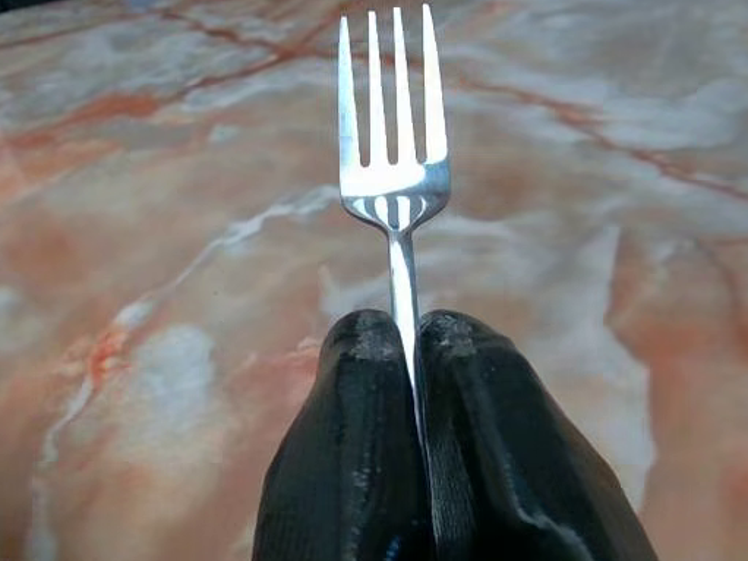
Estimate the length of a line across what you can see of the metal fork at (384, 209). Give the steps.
Actual size: about 2.0 cm
Opposite edges: (349, 212), (445, 204)
Size in pixels = sqrt((445 - 349)^2 + (212 - 204)^2) = 96 px
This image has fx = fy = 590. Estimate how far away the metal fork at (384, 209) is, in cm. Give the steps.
Depth = focal length * actual size / size in pixels = 590 * 2.0 / 96 = 12.3 cm
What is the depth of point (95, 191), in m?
0.294
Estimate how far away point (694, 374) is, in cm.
16.6
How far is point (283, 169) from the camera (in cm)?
28.6
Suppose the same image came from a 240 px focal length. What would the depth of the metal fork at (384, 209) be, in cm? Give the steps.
Depth = focal length * actual size / size in pixels = 240 * 2.0 / 96 = 5.0 cm
